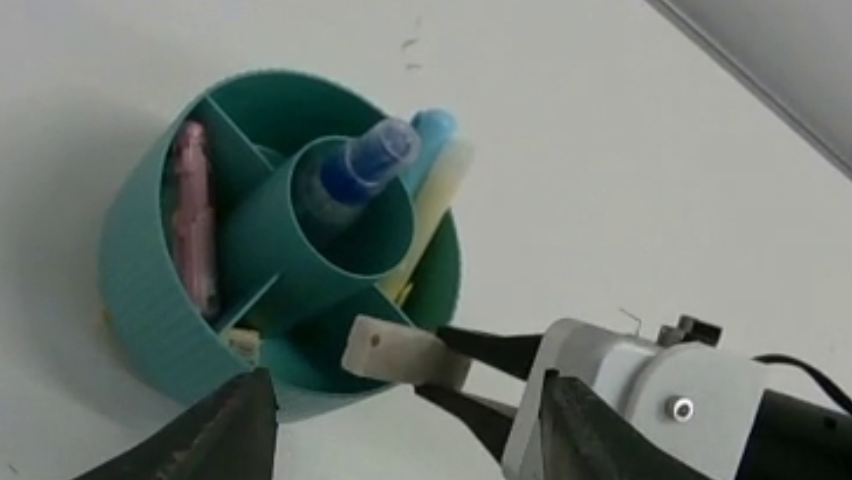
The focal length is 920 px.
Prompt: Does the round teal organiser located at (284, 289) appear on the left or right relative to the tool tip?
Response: left

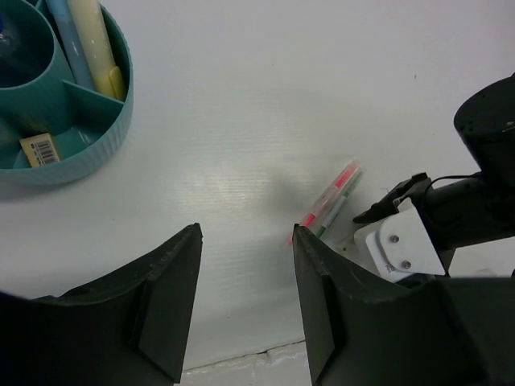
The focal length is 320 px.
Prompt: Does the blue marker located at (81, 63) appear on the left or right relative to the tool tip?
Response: left

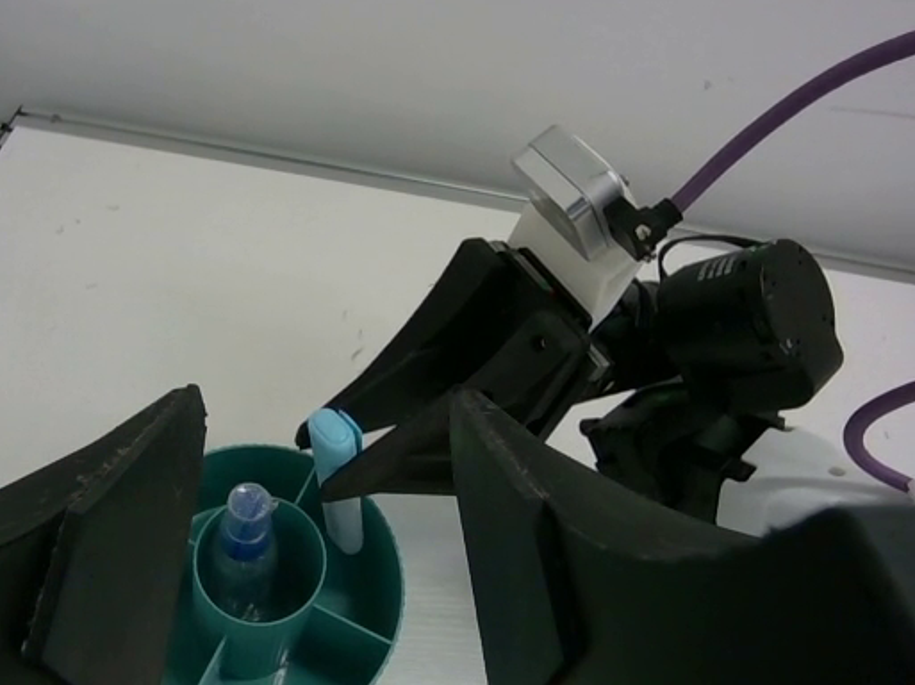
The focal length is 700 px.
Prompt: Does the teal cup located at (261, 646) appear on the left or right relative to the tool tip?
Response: left

